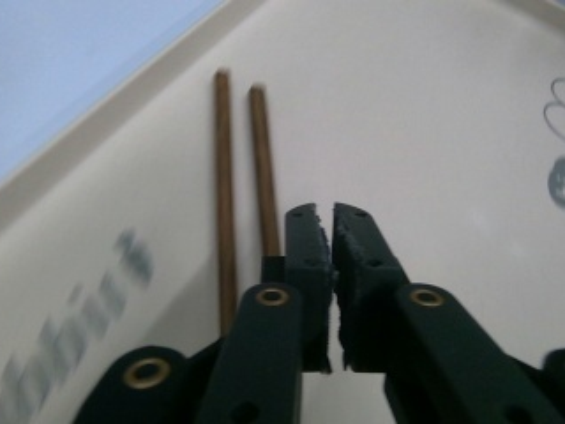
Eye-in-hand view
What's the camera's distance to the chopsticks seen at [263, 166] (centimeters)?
16 cm
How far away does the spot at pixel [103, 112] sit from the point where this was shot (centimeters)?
15 cm
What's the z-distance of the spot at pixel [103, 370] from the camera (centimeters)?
12 cm
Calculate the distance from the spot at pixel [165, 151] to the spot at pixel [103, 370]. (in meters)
0.08 m
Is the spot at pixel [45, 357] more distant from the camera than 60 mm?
yep
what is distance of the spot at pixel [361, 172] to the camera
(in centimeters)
17 cm
